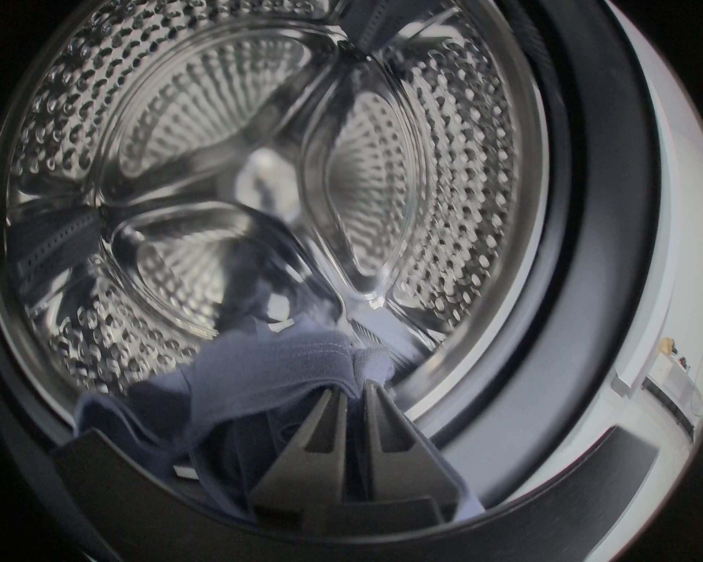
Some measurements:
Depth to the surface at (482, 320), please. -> I'd estimate 11.2 cm.
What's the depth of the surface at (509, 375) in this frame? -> Roughly 8.4 cm.
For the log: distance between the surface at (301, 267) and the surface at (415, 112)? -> Straight line: 30.4 cm.
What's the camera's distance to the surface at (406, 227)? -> Roughly 33.0 cm.
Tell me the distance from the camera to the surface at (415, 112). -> 23.0 cm from the camera.
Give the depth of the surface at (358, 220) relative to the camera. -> 30.0 cm or so.
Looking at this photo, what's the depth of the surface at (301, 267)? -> About 26.9 cm.
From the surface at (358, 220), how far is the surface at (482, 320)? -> roughly 23.9 cm
